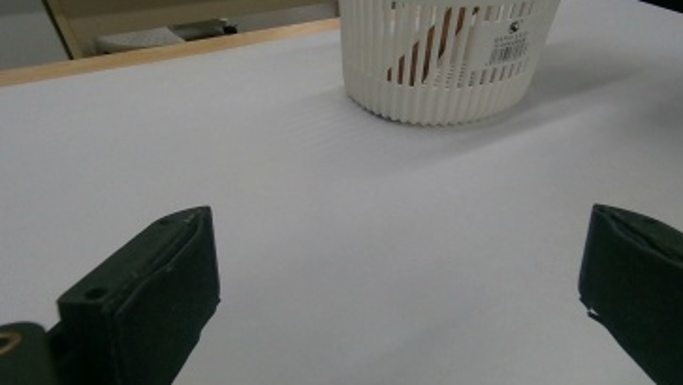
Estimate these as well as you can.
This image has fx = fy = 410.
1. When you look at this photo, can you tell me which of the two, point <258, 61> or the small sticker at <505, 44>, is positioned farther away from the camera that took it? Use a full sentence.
Of point <258, 61> and the small sticker at <505, 44>, the more distant from the viewpoint is point <258, 61>.
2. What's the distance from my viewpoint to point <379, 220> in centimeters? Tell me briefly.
The distance from the camera to point <379, 220> is 21.7 cm.
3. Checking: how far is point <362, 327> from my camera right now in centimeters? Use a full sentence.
In this image, the depth of point <362, 327> is roughly 16.9 cm.
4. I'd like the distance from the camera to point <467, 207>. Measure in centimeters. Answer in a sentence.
The distance between the camera and point <467, 207> comes out to 22.5 cm.
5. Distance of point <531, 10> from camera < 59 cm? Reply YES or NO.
YES
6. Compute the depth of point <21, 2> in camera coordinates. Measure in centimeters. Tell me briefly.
Point <21, 2> appears at a camera distance of 109.2 cm.
